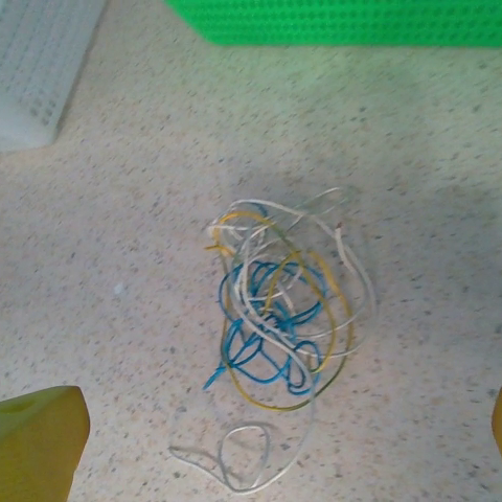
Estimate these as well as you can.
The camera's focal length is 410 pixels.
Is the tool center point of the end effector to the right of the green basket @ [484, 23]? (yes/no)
no
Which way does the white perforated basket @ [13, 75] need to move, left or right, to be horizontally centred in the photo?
right
